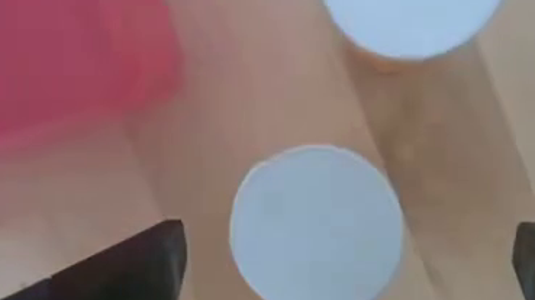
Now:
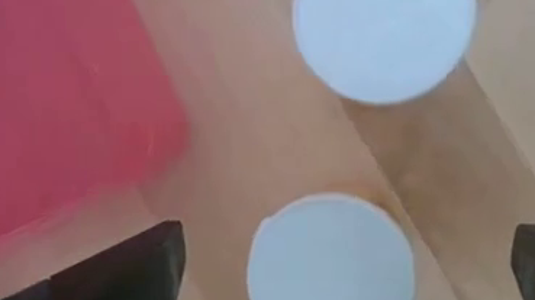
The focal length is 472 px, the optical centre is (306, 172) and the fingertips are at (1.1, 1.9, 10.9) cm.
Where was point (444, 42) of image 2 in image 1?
[472, 6]
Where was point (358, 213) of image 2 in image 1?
[357, 168]
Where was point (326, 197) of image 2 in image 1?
[327, 148]
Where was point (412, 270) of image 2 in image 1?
[401, 239]
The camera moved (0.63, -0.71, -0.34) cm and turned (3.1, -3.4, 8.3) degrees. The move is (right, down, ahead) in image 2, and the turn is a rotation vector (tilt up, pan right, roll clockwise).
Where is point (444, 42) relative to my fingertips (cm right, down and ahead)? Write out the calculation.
Match in image 1: (472, 6)
Lens distortion: small
Without the rotation = (472, 6) rotated by (-3.1, 3.4, -8.3) degrees = (476, 7)
Shift in y = 7 − 42 = -35 px
Pixels from centre = 7 − 172 = -165 px
Depth = (focal length × move down − pixels from centre × move ahead) ÷ shift = (472 × (-0.71) − (-165) × (-0.34)) ÷ (-35) = (-335.12 − 56.1) ÷ (-35) = -391.22 ÷ (-35) = 11.2 cm
Right of the camera = (x − centre x) × depth ÷ focal length = (444 − 306) × 11.2 ÷ 472 = 3.3 cm
Down from the camera = (y − centre y) × depth ÷ focal length = (42 − 172) × 11.2 ÷ 472 = -3.1 cm
From the fingertips = (right, down, depth) − fingertips = (3.3, -3.1, 11.2) − (1.1, 1.9, 10.9) = (2.2, -5.0, 0.3) cm
Between the fingers? no
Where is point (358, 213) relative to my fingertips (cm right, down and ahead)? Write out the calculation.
Match in image 1: (357, 168)
Lens distortion: small
Without the rotation = (357, 168) rotated by (-3.1, 3.4, -8.3) degrees = (386, 184)
Shift in y = 184 − 213 = -29 px
Pixels from centre = 184 − 172 = 12 px
Depth = (focal length × move down − pixels from centre × move ahead) ÷ shift = (472 × (-0.71) − 12 × (-0.34)) ÷ (-29) = (-335.12 − (-4.08)) ÷ (-29) = -331.04 ÷ (-29) = 11.4 cm
Right of the camera = (x − centre x) × depth ÷ focal length = (358 − 306) × 11.4 ÷ 472 = 1.3 cm
Down from the camera = (y − centre y) × depth ÷ focal length = (213 − 172) × 11.4 ÷ 472 = 1.0 cm
From the fingertips = (right, down, depth) − fingertips = (1.3, 1.0, 11.4) − (1.1, 1.9, 10.9) = (0.2, -0.9, 0.5) cm
Between the fingers? maybe
